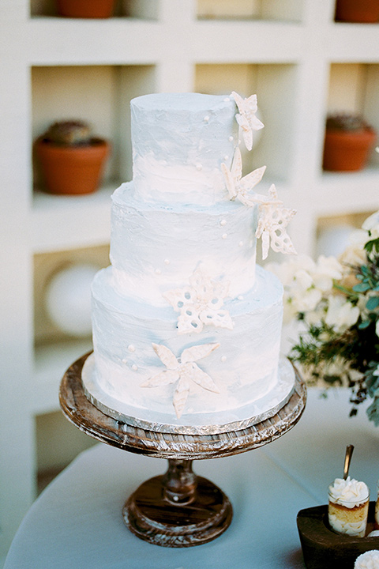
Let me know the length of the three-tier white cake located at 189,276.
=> 0.36 m
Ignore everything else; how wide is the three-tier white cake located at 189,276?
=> 0.19 m
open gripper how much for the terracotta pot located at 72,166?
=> 0.10 m
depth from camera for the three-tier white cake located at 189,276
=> 1.08 m
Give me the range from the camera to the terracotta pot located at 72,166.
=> 1.59 m
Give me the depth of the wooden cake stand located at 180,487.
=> 1.21 m
